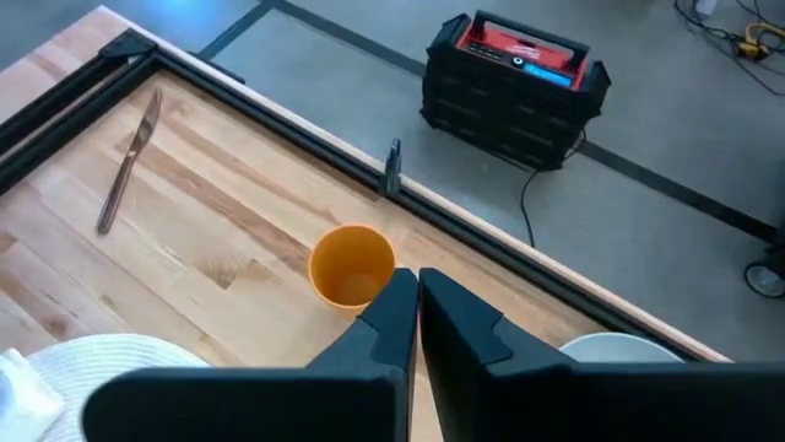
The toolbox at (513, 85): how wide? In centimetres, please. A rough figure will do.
52
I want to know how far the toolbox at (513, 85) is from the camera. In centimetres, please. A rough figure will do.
119
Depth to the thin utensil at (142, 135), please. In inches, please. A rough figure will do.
21
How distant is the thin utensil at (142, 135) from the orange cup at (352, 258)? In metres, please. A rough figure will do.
0.36
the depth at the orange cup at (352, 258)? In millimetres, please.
403
